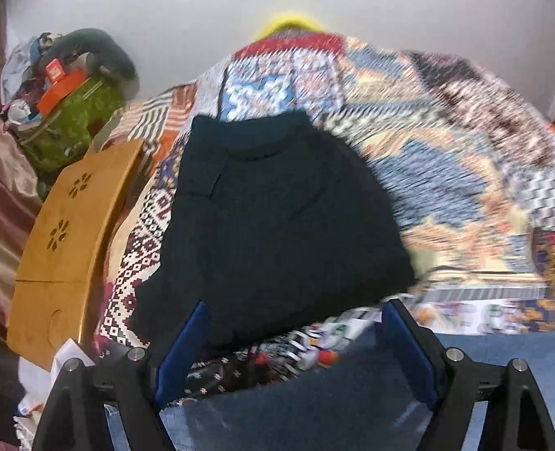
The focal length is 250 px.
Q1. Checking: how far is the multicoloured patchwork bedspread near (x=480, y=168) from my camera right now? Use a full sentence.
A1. The multicoloured patchwork bedspread near (x=480, y=168) appears at a camera distance of 8.0 inches.

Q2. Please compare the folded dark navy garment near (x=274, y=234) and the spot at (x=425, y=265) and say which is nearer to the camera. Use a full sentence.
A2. In this photo, of the folded dark navy garment near (x=274, y=234) and the spot at (x=425, y=265), the one closer to the camera is the spot at (x=425, y=265).

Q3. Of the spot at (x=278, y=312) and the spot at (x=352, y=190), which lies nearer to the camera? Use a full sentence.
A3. In this photo, of the spot at (x=278, y=312) and the spot at (x=352, y=190), the one closer to the camera is the spot at (x=278, y=312).

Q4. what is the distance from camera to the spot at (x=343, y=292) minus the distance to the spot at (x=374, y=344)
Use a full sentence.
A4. Relative to the camera, the spot at (x=343, y=292) is deeper than the spot at (x=374, y=344) by 1.8 inches.

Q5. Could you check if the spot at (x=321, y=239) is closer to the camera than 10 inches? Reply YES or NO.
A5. YES

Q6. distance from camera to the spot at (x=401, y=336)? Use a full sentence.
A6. From the viewpoint of this photo, the spot at (x=401, y=336) is 3.3 inches away.

